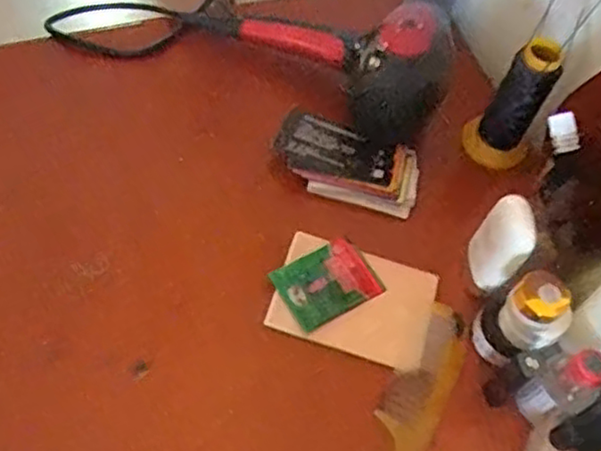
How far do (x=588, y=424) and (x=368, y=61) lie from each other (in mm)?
322

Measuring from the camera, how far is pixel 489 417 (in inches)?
20.53

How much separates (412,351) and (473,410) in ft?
0.196

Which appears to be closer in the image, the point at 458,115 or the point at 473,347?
the point at 473,347

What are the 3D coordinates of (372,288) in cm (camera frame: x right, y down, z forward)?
(5.7, 5.0, 56.3)

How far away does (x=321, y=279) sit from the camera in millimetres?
558

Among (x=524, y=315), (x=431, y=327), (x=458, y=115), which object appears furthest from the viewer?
(x=458, y=115)

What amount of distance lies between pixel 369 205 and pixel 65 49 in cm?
31.1

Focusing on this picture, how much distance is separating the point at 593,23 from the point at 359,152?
0.682 feet

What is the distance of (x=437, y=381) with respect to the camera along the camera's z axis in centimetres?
52.7

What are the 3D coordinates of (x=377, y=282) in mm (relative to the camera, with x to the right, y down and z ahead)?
(62, 45, 566)

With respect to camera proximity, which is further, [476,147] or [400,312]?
[476,147]

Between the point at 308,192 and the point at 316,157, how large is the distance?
32mm

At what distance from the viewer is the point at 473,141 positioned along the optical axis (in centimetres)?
63.2

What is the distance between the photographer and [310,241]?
57.5cm

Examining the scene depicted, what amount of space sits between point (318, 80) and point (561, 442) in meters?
0.383

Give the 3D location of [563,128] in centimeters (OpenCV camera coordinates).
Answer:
(19.0, -7.1, 51.4)

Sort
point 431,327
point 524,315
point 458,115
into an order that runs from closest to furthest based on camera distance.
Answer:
point 524,315 → point 431,327 → point 458,115

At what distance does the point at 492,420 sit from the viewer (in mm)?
521

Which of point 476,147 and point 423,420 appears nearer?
point 423,420

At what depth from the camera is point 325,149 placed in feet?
1.977

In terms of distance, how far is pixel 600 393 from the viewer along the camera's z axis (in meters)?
0.479

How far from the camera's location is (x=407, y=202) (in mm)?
603
